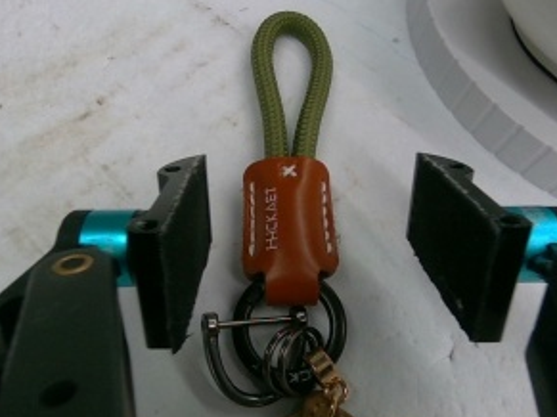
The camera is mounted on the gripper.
The distance from the camera to the spot at pixel x=125, y=123 comes out to 12.8 centimeters.
The straight-line distance between the key fob at x=289, y=226 and the spot at pixel x=125, y=123 is 6.4 centimeters.
Measured in 3D, the distance from the spot at pixel x=307, y=153 to the spot at pixel x=29, y=253 is 7.9 centimeters.
From the viewpoint of this photo, the spot at pixel x=29, y=253 is 10.7 centimeters away.
